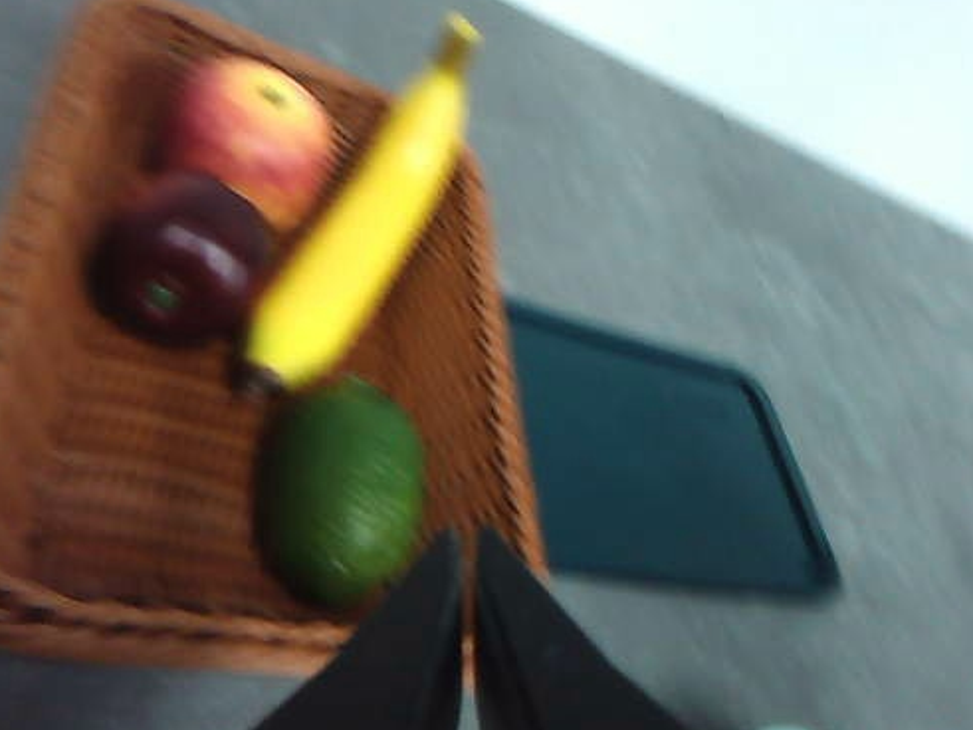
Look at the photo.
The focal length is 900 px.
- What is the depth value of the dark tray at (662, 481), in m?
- Roughly 0.488 metres.
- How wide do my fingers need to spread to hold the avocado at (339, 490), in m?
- Roughly 0.060 metres.
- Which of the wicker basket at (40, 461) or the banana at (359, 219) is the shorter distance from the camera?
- The wicker basket.
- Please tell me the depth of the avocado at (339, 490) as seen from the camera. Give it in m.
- Roughly 0.299 metres.
